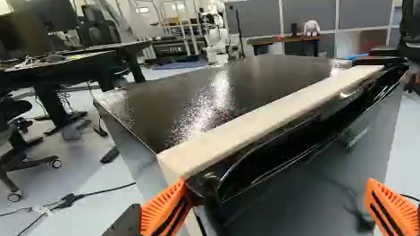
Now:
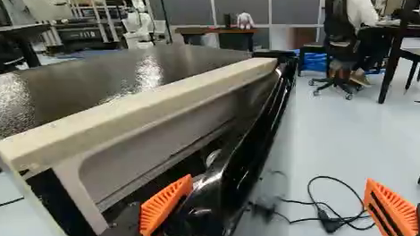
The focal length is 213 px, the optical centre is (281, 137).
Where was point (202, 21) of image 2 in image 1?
[271, 32]
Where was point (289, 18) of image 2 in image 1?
[358, 21]
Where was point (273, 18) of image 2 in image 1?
[339, 23]
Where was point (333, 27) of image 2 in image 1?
[412, 27]
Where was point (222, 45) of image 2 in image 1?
[287, 52]
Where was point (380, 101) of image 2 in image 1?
out of view
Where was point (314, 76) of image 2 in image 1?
hidden
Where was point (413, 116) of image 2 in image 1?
out of view
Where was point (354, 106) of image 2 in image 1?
out of view
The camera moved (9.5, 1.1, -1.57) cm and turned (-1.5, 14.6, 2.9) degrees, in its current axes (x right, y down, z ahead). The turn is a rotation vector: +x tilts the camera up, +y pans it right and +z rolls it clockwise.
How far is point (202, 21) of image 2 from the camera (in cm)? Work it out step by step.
Match in image 1: (271, 32)
Lens distortion: small
Without the rotation = (271, 32) rotated by (1.5, -14.6, -2.9) degrees = (208, 22)
Shift in x = 208 - 202 = 6 px, too small to triangulate
Depth ~ 307.2 cm
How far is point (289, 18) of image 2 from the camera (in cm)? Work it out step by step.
Match in image 1: (358, 21)
Lens distortion: small
Without the rotation = (358, 21) rotated by (1.5, -14.6, -2.9) degrees = (296, 18)
Shift in x = 296 - 289 = 7 px, too small to triangulate
Depth ~ 359.5 cm
